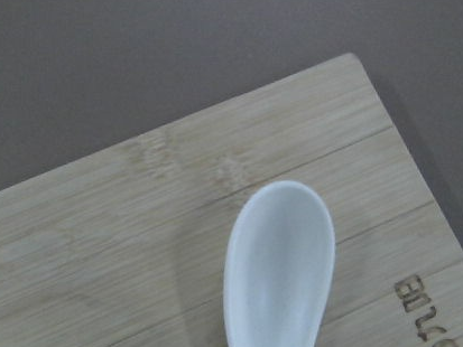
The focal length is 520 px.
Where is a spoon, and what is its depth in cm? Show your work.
Pixel: (279, 250)
Edges: (224, 317), (317, 330)
Apparent size = √((317 − 224)² + (330 − 317)²) = 94 px
Actual size ≈ 2.9 cm
Distance = focal length × actual size / apparent size = 520 × 2.9 / 94 = 16.0 cm
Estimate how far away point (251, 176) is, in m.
0.19
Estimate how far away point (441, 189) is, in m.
0.20
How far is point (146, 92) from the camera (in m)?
0.20
